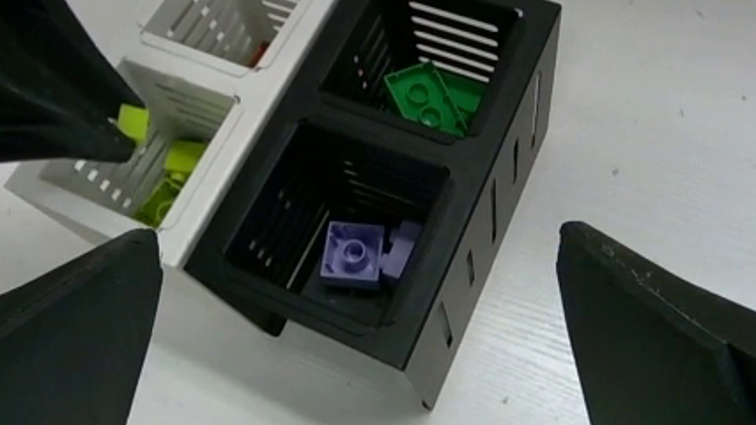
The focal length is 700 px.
the small green plastic brick at <416, 87> lateral offset from jaws = right: 2.6 centimetres
viewer distance to the small green plastic brick at <416, 87> = 40.2 centimetres
